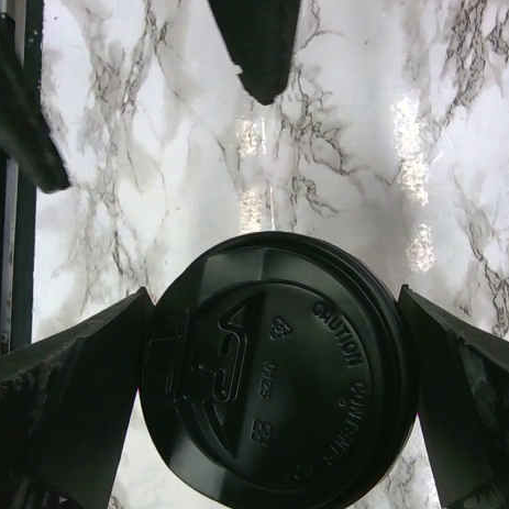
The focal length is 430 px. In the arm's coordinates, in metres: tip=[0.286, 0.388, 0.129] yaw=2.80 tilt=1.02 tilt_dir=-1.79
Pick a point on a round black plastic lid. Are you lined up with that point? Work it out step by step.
Round black plastic lid: pixel (278, 371)
Spot straight below the gripper: (273, 304)
Gap right in the image ≈ 0.006 m
Gap up in the image ≈ -0.019 m
Image right, in the arm's axes = (cos(yaw), sin(yaw)) = (cos(2.80), sin(2.80)) = (-0.942, 0.335)
Image up, in the arm's axes = (-sin(yaw), cos(yaw)) = (-0.335, -0.942)
Move = gap right * image right + gap up * image up = 0.006 * (-0.942, 0.335) + (-0.019) * (-0.335, -0.942) = (0.001, 0.020) m
Target = tip + move = (0.286, 0.388) + (0.001, 0.020) = (0.287, 0.408) m
Length of the move = sqrt(0.001^2 + 0.020^2) = 0.02002 m
Lined up (within 0.02 m)? 0.02002 >= 0.02, so no
